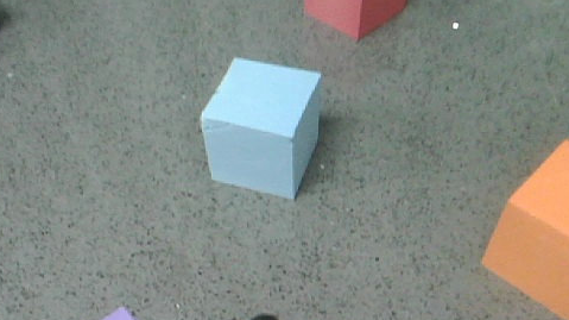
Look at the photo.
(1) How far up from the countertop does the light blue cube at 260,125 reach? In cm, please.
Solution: 5.9cm
